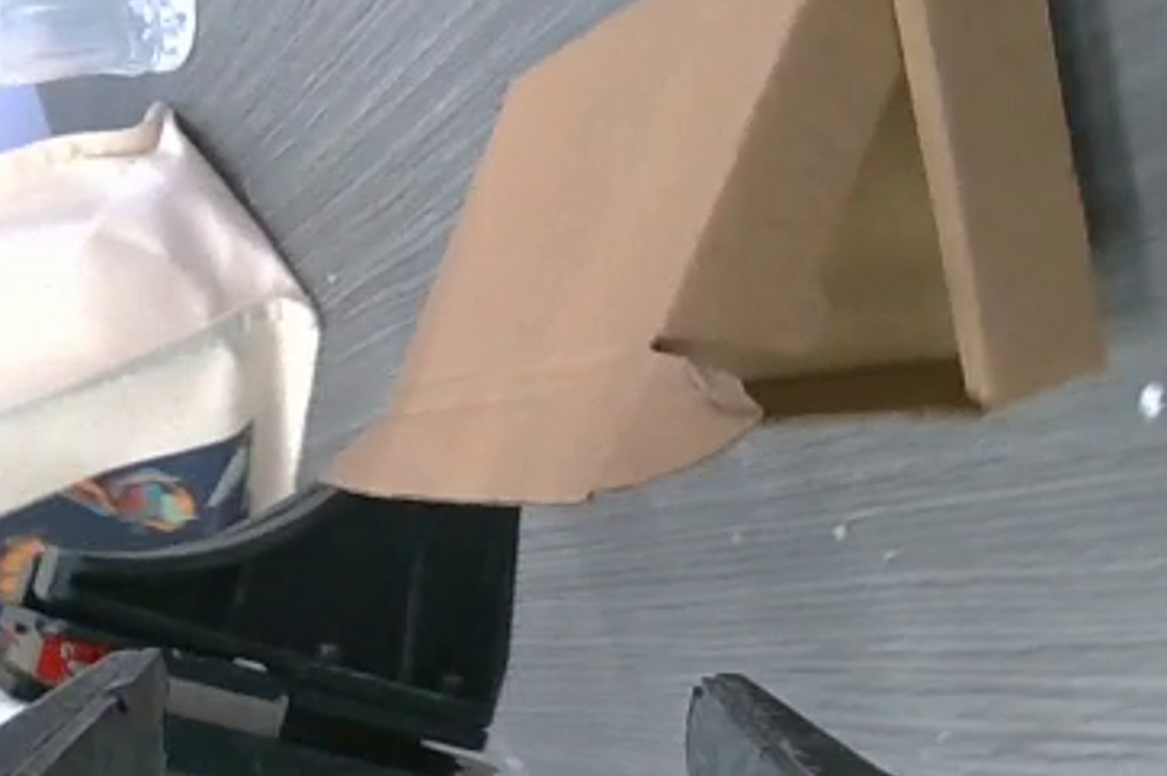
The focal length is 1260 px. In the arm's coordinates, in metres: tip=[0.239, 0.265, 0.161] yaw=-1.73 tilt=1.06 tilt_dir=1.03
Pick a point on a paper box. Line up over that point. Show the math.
Paper box: pixel (780, 194)
Spot straight below the gripper: (1154, 431)
Offset right in the picture: about -0.027 m
Offset up in the picture: about 0.042 m
Picture right, in the arm's axes = (cos(yaw), sin(yaw)) = (cos(-1.73), sin(-1.73)) = (-0.159, -0.987)
Picture up, in the arm's axes = (-sin(yaw), cos(yaw)) = (0.987, -0.159)
Move = offset right * picture right + offset up * picture up = -0.027 * (-0.159, -0.987) + 0.042 * (0.987, -0.159) = (0.046, 0.020) m
Target = tip + move = (0.239, 0.265) + (0.046, 0.020) = (0.285, 0.285) m
Length of the move = sqrt(0.046^2 + 0.020^2) = 0.050 m
Lined up before the move (within 0.02 m)? 0.050 >= 0.02, so no
